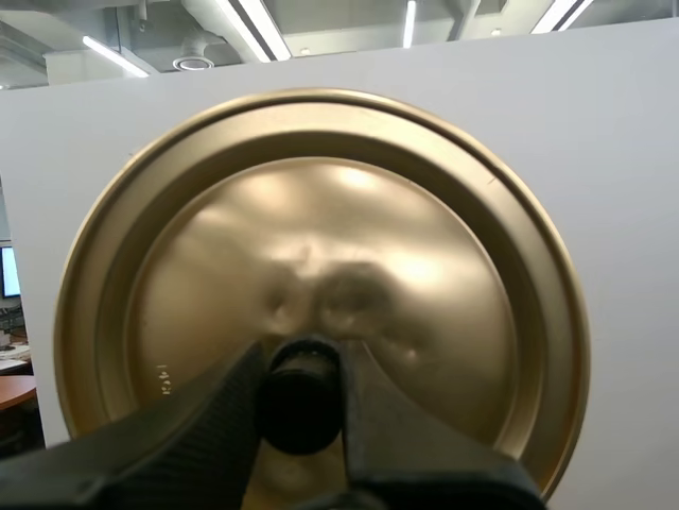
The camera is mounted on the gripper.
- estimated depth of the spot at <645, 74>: 45 centimetres
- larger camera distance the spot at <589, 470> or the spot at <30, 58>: the spot at <30, 58>
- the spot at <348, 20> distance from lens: 370 centimetres
